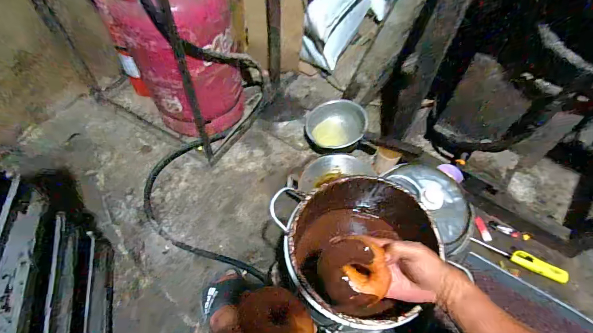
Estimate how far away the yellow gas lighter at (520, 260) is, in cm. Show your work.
Opposite edges: (472, 237), (568, 282)
True size ~ 29.6 cm
Size in the image = sqrt((568 - 472)**2 + (282 - 237)**2) = 106 px
Focal length ~ 320 px
Distance from the camera = focal length * true size / size in the image = 320 * 29.6 / 106 = 89.4 cm
